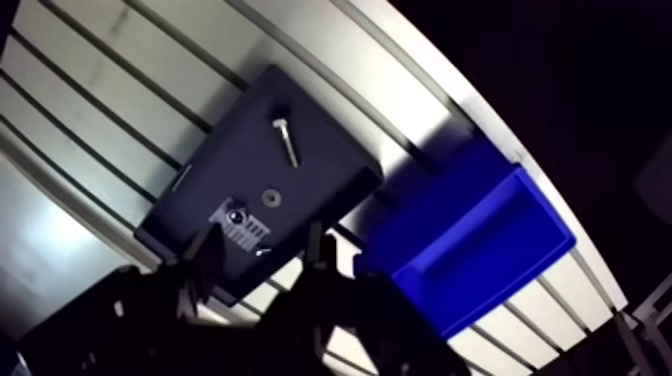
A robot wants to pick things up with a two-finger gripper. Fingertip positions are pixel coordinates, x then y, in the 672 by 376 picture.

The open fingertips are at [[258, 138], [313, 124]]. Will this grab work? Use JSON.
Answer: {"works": true}

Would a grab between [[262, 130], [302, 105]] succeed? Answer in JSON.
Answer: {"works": true}

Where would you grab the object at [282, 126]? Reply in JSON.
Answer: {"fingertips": [[271, 144], [306, 136]]}

